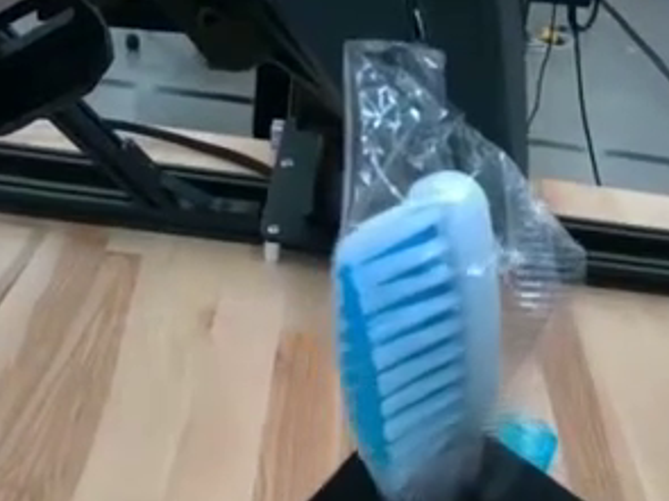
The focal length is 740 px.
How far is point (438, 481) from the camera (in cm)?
8.4
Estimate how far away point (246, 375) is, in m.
0.448
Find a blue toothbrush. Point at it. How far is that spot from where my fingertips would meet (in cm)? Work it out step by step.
Where the fingertips would meet: pixel (430, 453), depth ~ 10.9 cm
Blue toothbrush: pixel (422, 361), depth ~ 8.0 cm
Forward = object depth - fingertip depth = 8.0 - 10.9 = -2.9 cm
Right of the fingertips ~ -0.4 cm
Down from the fingertips ~ -1.5 cm
Total distance = sqrt(forward**2 + right**2 + down**2) = sqrt((-2.9)**2 + (-0.4)**2 + (-1.5)**2) = 3.3 cm
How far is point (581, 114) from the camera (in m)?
3.296
